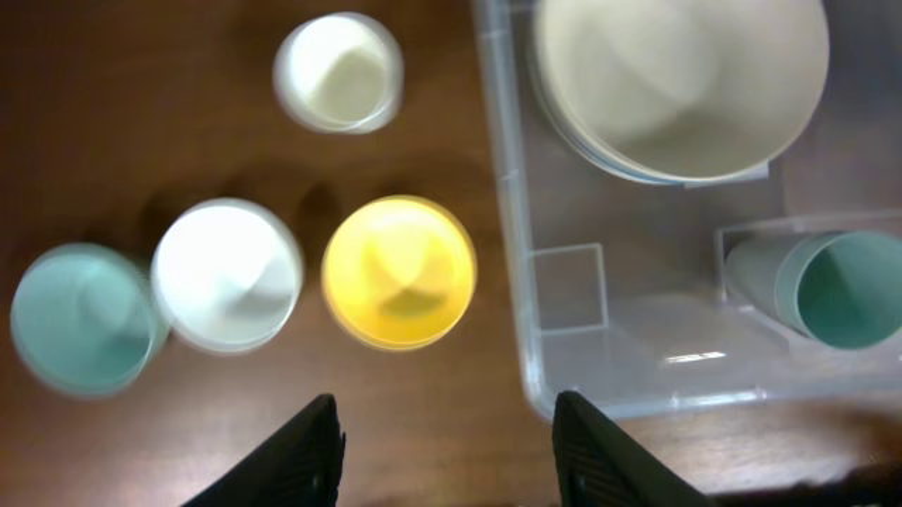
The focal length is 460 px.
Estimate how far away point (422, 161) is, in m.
0.400
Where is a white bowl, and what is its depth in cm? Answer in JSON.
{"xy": [684, 79], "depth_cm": 38.4}
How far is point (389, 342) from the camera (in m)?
0.384
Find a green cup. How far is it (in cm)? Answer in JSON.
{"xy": [819, 279], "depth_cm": 35.3}
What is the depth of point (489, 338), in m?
0.415
